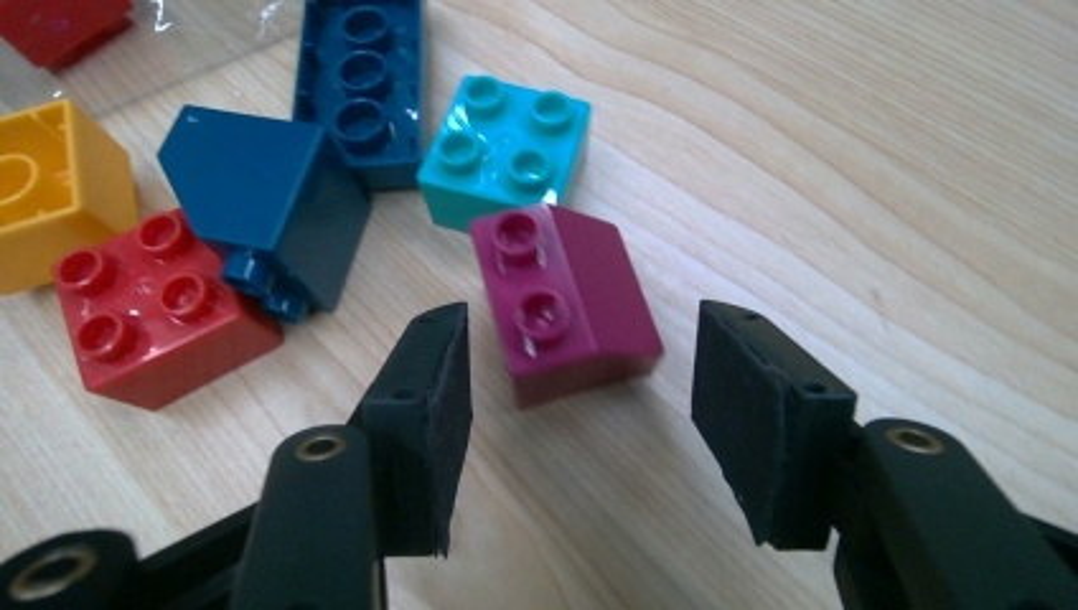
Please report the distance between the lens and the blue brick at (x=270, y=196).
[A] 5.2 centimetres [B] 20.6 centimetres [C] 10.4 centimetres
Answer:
C
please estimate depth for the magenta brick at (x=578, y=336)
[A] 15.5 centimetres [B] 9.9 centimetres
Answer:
B
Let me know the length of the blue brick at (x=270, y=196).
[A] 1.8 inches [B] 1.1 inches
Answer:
A
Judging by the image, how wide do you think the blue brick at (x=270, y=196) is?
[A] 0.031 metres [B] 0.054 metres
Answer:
A
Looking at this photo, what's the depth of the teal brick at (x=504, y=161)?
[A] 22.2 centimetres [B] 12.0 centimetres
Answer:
B
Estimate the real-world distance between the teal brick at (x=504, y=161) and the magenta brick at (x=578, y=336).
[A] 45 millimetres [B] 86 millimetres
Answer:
A
